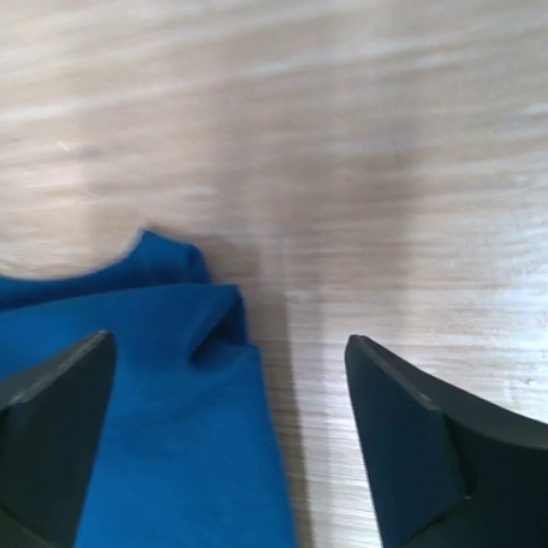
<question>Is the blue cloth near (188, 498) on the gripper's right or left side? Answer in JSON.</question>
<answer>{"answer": "left"}</answer>
